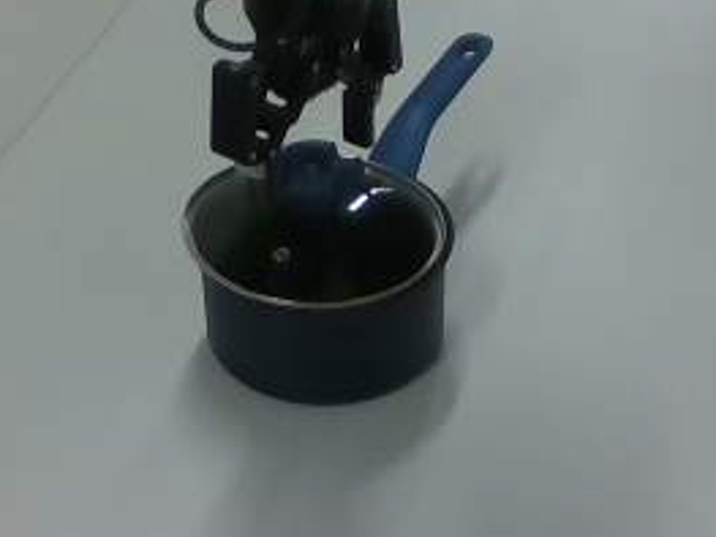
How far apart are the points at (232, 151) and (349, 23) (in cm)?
10.0
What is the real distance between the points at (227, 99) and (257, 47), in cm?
3.6
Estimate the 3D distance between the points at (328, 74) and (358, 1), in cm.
6.3
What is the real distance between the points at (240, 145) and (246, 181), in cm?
4.4
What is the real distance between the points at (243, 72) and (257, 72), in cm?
1.7
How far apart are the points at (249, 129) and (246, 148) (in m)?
0.012
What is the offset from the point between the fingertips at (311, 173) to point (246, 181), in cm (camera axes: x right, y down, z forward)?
-4.2, 0.6, -4.4
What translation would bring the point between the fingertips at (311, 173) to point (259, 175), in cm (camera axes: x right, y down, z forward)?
-3.4, 0.3, -5.0
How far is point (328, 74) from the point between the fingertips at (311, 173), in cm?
7.2
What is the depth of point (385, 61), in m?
1.033
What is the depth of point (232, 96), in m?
0.944
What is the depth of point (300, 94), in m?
0.968
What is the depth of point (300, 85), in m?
0.965
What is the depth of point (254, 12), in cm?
94.8
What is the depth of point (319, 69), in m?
0.969
